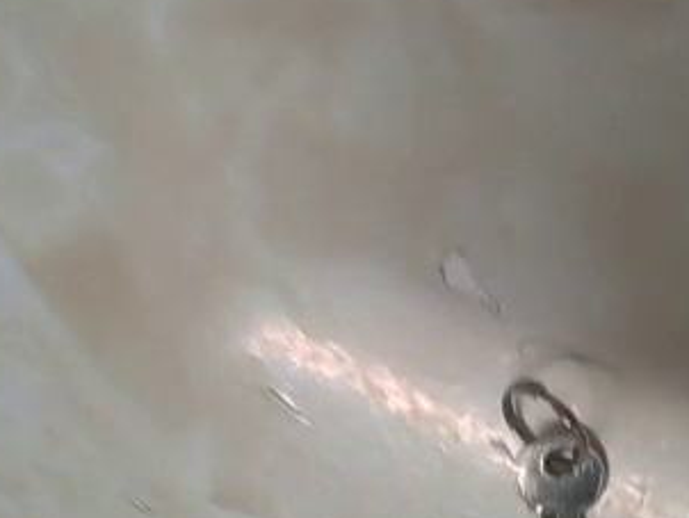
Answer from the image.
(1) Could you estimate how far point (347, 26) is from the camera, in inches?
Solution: 5.7 inches.
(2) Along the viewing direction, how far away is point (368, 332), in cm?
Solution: 15.2 centimeters.
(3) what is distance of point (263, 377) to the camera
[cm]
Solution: 16.3 centimeters.
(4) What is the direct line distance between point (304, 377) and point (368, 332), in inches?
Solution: 0.6 inches.
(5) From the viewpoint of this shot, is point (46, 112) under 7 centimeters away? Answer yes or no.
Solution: No.
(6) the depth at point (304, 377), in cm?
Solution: 15.9 centimeters.
